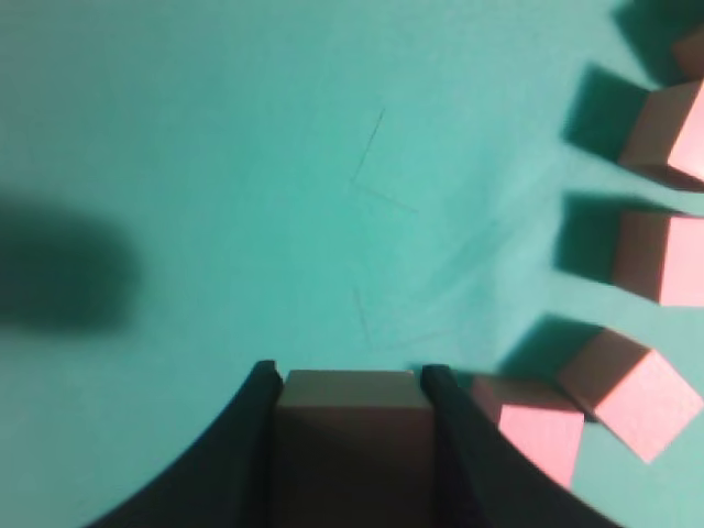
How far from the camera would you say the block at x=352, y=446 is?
Relative to the camera, the block at x=352, y=446 sits at a depth of 93 millimeters.

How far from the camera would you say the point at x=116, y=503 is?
Relative to the camera, the point at x=116, y=503 sits at a depth of 211 millimeters.

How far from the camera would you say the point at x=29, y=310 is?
Relative to the camera, the point at x=29, y=310 sits at a depth of 200 millimeters.

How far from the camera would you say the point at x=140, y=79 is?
Relative to the camera, the point at x=140, y=79 sits at a depth of 194 millimeters.

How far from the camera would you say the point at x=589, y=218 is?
Relative to the camera, the point at x=589, y=218 sits at a depth of 212 millimeters.

